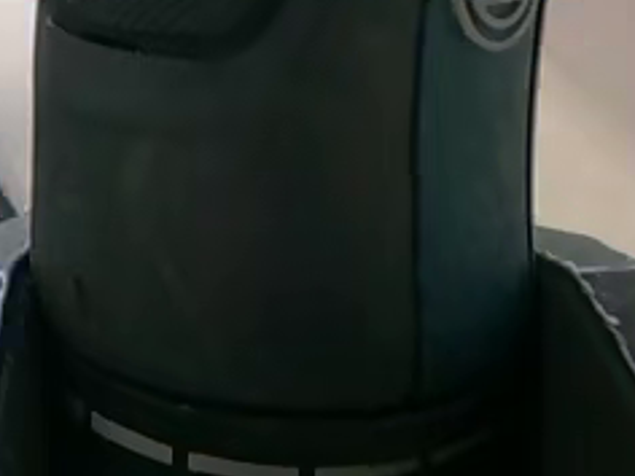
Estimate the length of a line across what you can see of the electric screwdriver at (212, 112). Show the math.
True size ≈ 3.4 cm
Opposite edges: (36, 109), (531, 120)
Size in the image = √((531 − 36)² + (120 − 109)²) = 495 px
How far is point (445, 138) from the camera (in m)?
0.068
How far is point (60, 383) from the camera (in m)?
0.078
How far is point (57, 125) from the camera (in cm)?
7.4
